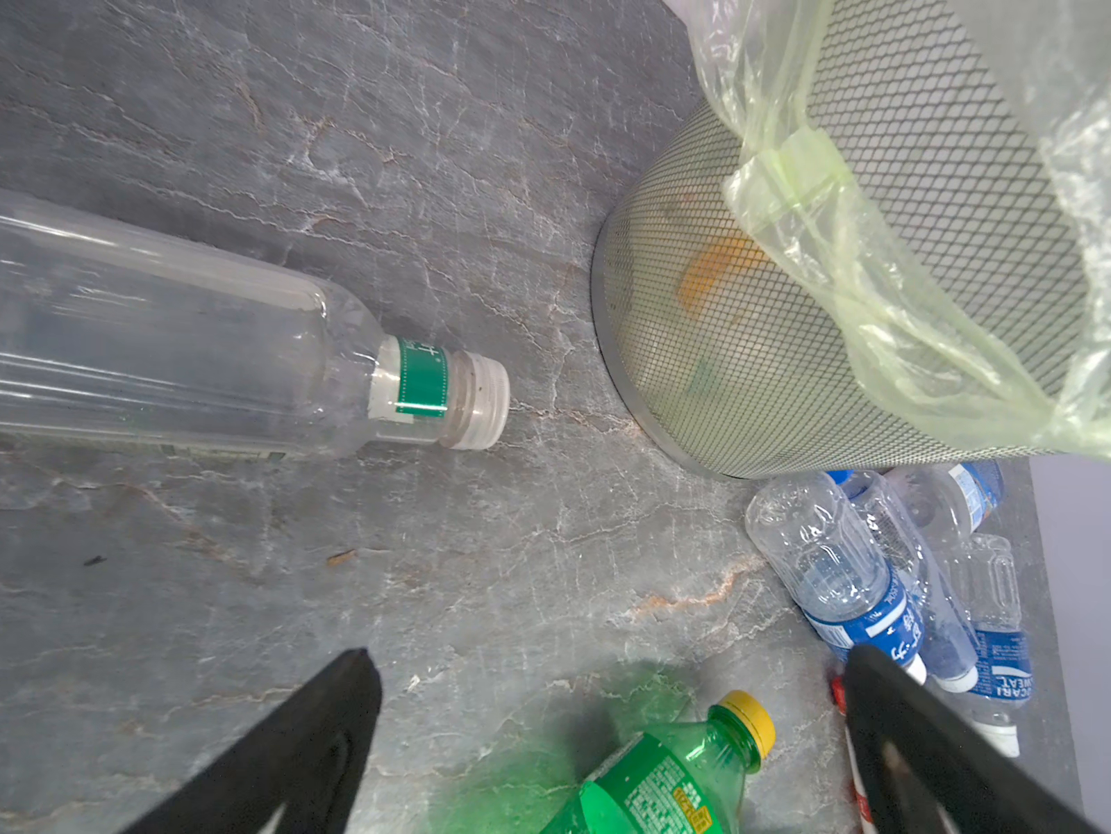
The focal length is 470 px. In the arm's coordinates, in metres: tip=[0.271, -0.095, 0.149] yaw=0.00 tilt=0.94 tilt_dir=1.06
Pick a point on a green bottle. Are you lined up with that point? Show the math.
Green bottle: at (668, 786)
Going straight down, the gripper lands at: (415, 625)
Offset right in the picture ≈ 0.096 m
Offset up in the picture ≈ -0.060 m
Picture right, in the arm's axes = (cos(yaw), sin(yaw)) = (cos(0.00), sin(0.00)) = (1.000, 0.000)
Picture up, in the arm's axes = (-sin(yaw), cos(yaw)) = (0.000, 1.000)
Move = offset right × picture right + offset up × picture up = 0.096 × (1.000, 0.000) + (-0.060) × (0.000, 1.000) = (0.096, -0.060) m
Target = tip + move = (0.271, -0.095) + (0.096, -0.060) = (0.367, -0.155) m
Length of the move = √(0.096² + (-0.060)²) = 0.113 m
Lined up (within 0.02 m)? 0.113 ≥ 0.02, so no
